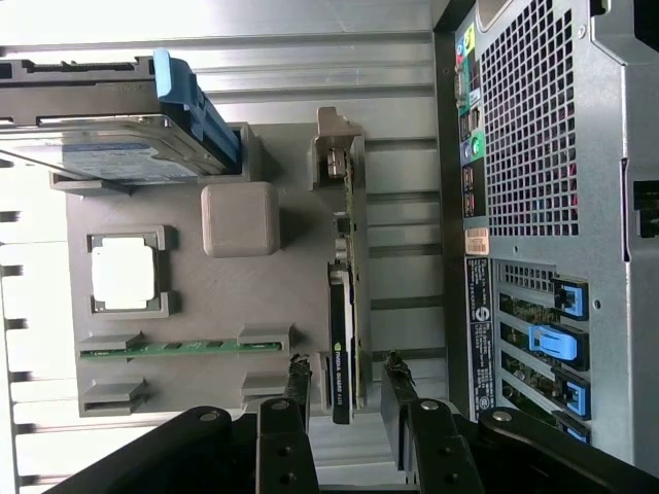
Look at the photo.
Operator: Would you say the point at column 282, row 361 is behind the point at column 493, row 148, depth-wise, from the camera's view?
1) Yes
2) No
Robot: 1)
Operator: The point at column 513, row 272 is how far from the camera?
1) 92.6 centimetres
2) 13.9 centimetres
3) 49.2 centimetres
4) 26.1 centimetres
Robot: 4)
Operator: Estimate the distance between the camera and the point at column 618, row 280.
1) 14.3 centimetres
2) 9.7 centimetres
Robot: 1)
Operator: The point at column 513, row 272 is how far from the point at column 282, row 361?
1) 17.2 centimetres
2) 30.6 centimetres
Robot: 1)
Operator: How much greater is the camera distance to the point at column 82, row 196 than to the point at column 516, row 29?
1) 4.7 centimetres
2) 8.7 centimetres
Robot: 2)
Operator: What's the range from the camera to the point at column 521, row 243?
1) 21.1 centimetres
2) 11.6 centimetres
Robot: 1)
